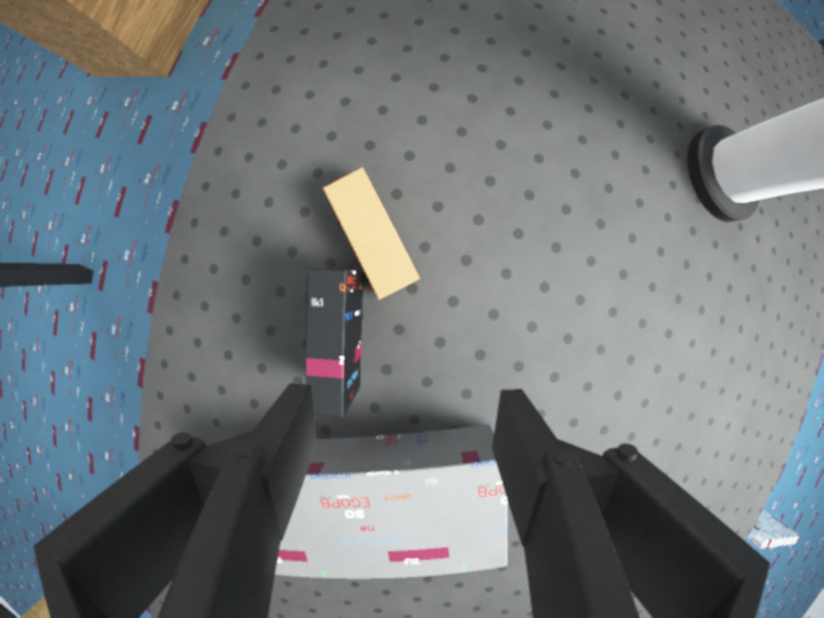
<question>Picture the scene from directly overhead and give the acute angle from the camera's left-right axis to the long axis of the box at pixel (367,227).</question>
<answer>63 deg</answer>
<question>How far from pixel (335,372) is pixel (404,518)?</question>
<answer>10.7 cm</answer>
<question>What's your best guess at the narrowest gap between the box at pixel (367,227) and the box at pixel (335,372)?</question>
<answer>0.5 cm</answer>
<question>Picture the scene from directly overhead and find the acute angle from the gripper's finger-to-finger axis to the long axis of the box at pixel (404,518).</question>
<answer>8 deg</answer>
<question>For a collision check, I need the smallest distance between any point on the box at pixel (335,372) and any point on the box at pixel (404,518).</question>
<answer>4.0 cm</answer>
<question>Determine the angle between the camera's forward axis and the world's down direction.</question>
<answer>4 deg</answer>
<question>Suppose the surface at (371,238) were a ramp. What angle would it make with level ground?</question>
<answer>0 deg</answer>
